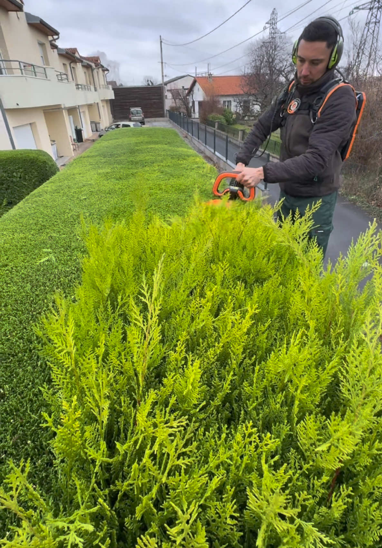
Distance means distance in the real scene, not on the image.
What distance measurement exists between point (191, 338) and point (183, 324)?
8 cm

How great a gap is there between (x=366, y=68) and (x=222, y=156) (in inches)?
212

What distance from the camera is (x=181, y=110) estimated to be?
49.5m

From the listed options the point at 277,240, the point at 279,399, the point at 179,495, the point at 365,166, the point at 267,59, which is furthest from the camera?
the point at 267,59

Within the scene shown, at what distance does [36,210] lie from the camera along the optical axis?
4707 mm

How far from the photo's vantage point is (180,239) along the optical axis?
2049mm

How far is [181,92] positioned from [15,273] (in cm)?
5607

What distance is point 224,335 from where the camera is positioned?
1.25 metres

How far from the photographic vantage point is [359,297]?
4.82 feet

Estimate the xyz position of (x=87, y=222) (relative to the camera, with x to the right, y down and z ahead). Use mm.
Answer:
(-1380, -689, 3973)

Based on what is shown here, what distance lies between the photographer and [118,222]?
2891 millimetres

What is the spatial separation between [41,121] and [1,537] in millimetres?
19182

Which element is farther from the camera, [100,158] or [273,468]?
[100,158]

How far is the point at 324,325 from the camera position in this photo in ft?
4.54

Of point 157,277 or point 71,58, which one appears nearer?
point 157,277

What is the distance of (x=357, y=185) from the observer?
8.77 m

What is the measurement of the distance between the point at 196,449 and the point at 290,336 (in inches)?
25.5

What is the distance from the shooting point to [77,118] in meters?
27.2

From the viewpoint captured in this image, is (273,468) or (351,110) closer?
(273,468)

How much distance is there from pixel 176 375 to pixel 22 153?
11617 millimetres

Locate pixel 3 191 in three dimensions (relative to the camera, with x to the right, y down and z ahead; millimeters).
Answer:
(-6257, -2755, 9992)

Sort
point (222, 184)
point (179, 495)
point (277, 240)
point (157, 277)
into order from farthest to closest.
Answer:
point (222, 184), point (277, 240), point (157, 277), point (179, 495)

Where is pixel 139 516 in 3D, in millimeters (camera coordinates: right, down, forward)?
(-136, 645, 795)
